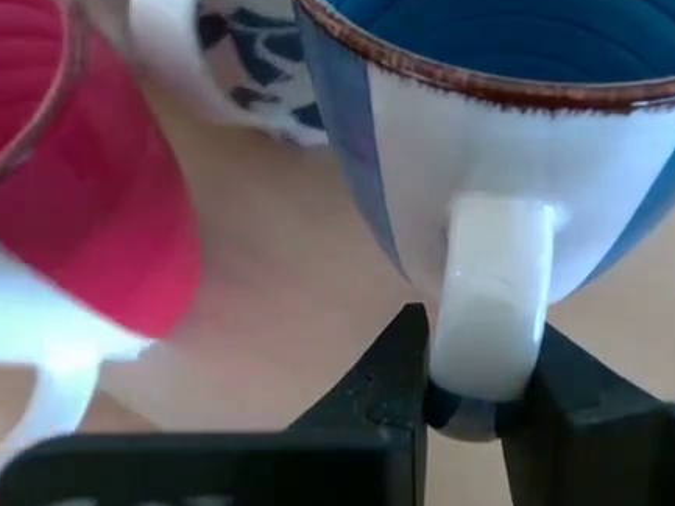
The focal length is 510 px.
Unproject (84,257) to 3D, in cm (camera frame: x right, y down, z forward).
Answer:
(-5.4, 0.1, 11.7)

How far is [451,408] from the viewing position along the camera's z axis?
78 millimetres

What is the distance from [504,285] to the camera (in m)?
0.073

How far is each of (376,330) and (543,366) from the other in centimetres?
11.1

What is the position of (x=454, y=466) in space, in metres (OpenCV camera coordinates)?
(0.038, 0.069, 0.161)

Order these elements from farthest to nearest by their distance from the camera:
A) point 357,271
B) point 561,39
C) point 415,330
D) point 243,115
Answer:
point 357,271
point 243,115
point 561,39
point 415,330

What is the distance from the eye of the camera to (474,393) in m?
0.076

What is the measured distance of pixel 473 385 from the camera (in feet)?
0.246

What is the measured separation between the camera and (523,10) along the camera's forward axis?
0.400ft

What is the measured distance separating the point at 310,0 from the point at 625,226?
6.3 centimetres

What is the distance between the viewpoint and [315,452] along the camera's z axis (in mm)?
36

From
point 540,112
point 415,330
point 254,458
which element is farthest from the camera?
point 415,330

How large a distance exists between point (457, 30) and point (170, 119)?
0.156m

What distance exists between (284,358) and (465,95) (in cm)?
13.7

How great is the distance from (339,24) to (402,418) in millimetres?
54

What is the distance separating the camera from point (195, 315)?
0.195 metres

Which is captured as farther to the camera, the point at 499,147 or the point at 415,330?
the point at 415,330

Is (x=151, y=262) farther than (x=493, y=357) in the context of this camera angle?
Yes

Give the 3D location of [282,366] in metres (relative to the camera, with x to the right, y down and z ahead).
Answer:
(-0.019, 0.040, 0.182)

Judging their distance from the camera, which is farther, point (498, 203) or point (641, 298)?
point (641, 298)

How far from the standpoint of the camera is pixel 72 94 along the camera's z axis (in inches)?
4.24

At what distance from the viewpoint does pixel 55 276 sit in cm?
11.2

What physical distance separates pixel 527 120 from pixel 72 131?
3.49 inches
